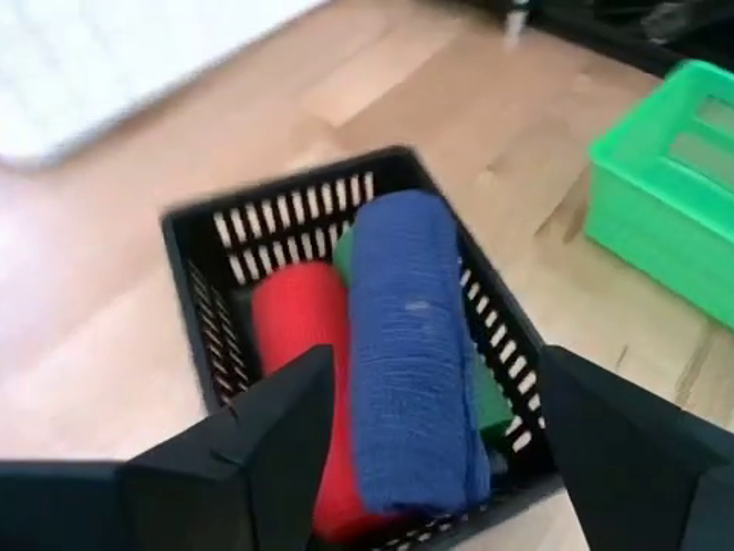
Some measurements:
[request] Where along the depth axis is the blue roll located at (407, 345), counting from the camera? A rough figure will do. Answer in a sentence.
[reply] I'd say 160 millimeters.
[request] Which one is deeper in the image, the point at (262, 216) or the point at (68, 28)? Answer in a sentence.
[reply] The farther one is the point at (68, 28).
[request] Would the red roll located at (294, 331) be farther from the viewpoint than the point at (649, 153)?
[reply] nope
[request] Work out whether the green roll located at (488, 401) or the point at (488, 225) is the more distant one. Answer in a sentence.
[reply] The point at (488, 225) lies farther out.
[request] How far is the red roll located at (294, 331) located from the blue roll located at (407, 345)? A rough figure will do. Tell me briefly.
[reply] About 53 millimeters apart.
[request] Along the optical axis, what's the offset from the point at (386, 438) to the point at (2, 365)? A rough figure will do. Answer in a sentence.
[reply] I'd say 74 millimeters.
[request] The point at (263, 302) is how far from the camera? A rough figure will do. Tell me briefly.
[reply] Around 207 millimeters.
